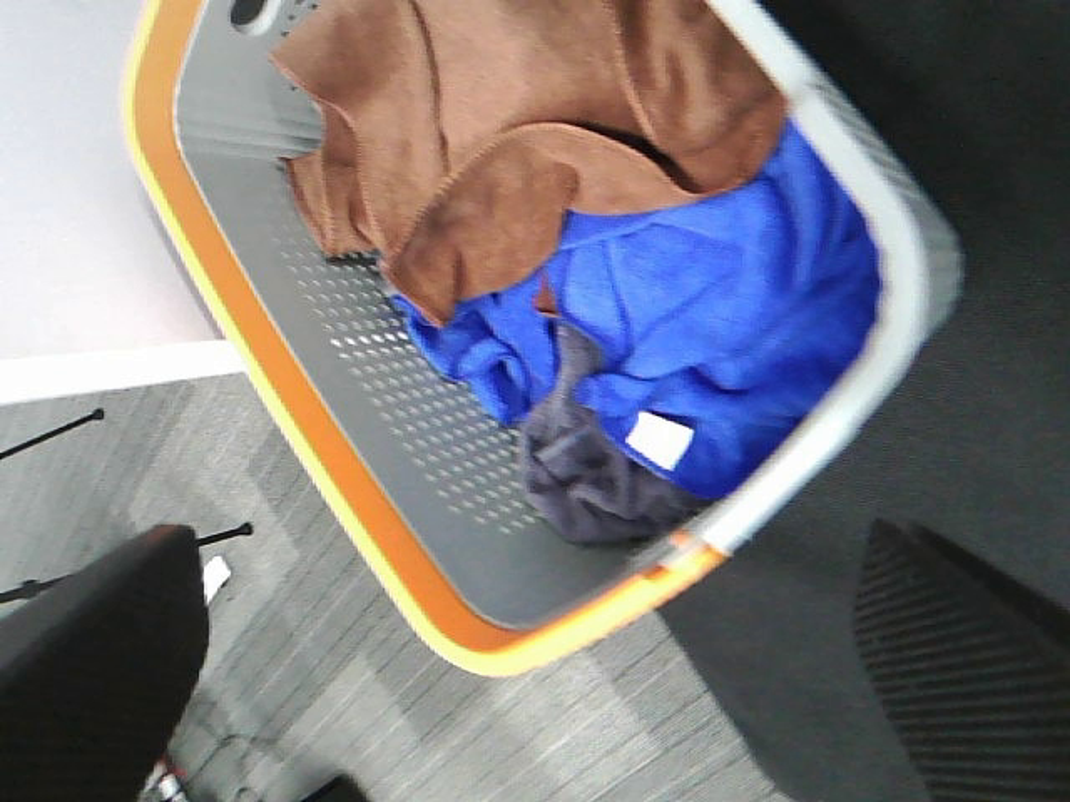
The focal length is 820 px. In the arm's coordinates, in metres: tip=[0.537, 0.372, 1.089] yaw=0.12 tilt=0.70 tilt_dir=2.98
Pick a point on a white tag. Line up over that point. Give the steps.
White tag: at (661, 438)
Spot straight below the gripper: (861, 402)
Gap right in the picture: about -0.121 m
Gap up in the picture: about -0.056 m
Picture right, in the arm's axes = (cos(yaw), sin(yaw)) = (cos(0.12), sin(0.12)) = (0.993, 0.120)
Picture up, in the arm's axes = (-sin(yaw), cos(yaw)) = (-0.120, 0.993)
Move = gap right * picture right + gap up * picture up = -0.121 * (0.993, 0.120) + (-0.056) * (-0.120, 0.993) = (-0.113, -0.070) m
New position = tip + move = (0.537, 0.372) + (-0.113, -0.070) = (0.424, 0.302) m
Distance to move = sqrt((-0.113)^2 + (-0.070)^2) = 0.133 m
Lined up before moving (within 0.02 m)? 0.133 >= 0.02, so no
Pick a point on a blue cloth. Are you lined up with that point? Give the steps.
Blue cloth: at (736, 319)
Spot straight below the gripper: (861, 402)
Gap right in the picture: about -0.087 m
Gap up in the picture: about 0.006 m
Picture right, in the arm's axes = (cos(yaw), sin(yaw)) = (cos(0.12), sin(0.12)) = (0.993, 0.120)
Picture up, in the arm's axes = (-sin(yaw), cos(yaw)) = (-0.120, 0.993)
Move = gap right * picture right + gap up * picture up = -0.087 * (0.993, 0.120) + 0.006 * (-0.120, 0.993) = (-0.087, -0.004) m
New position = tip + move = (0.537, 0.372) + (-0.087, -0.004) = (0.450, 0.368) m
Distance to move = sqrt((-0.087)^2 + (-0.004)^2) = 0.087 m
Lined up (within 0.02 m)? 0.087 >= 0.02, so no
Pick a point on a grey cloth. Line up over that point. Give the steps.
Grey cloth: at (585, 477)
Spot straight below the gripper: (861, 402)
Gap right in the picture: about -0.163 m
Gap up in the picture: about -0.085 m
Picture right, in the arm's axes = (cos(yaw), sin(yaw)) = (cos(0.12), sin(0.12)) = (0.993, 0.120)
Picture up, in the arm's axes = (-sin(yaw), cos(yaw)) = (-0.120, 0.993)
Move = gap right * picture right + gap up * picture up = -0.163 * (0.993, 0.120) + (-0.085) * (-0.120, 0.993) = (-0.152, -0.104) m
New position = tip + move = (0.537, 0.372) + (-0.152, -0.104) = (0.385, 0.268) m
Distance to move = sqrt((-0.152)^2 + (-0.104)^2) = 0.184 m
Lined up before moving (within 0.02 m)? 0.184 >= 0.02, so no
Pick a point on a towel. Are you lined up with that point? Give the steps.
Towel: at (504, 136)
Spot straight below the gripper: (861, 402)
Gap right in the picture: about -0.191 m
Gap up in the picture: about 0.087 m
Picture right, in the arm's axes = (cos(yaw), sin(yaw)) = (cos(0.12), sin(0.12)) = (0.993, 0.120)
Picture up, in the arm's axes = (-sin(yaw), cos(yaw)) = (-0.120, 0.993)
Move = gap right * picture right + gap up * picture up = -0.191 * (0.993, 0.120) + 0.087 * (-0.120, 0.993) = (-0.200, 0.063) m
New position = tip + move = (0.537, 0.372) + (-0.200, 0.063) = (0.337, 0.435) m
Distance to move = sqrt((-0.200)^2 + 0.063^2) = 0.210 m
Lined up (within 0.02 m)? 0.210 >= 0.02, so no
